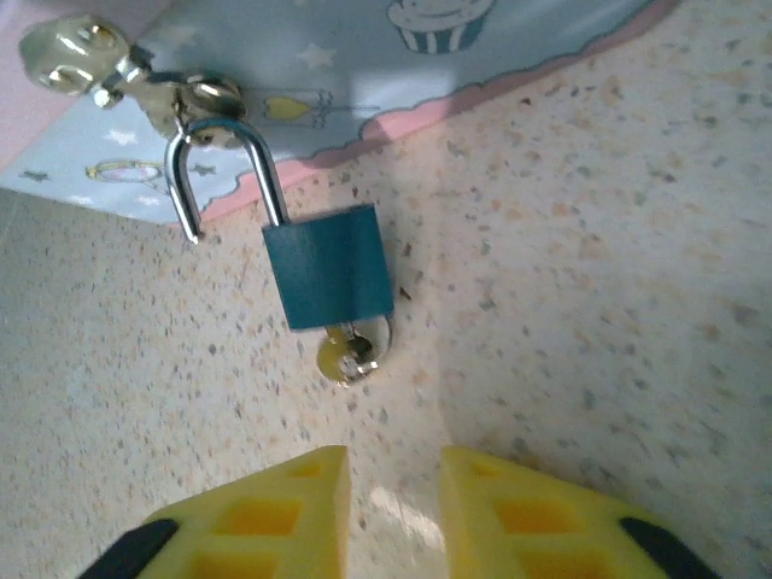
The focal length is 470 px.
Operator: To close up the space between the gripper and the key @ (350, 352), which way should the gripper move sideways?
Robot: left
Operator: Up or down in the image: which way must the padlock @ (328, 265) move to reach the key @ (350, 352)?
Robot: down
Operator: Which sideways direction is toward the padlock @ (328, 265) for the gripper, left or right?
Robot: left
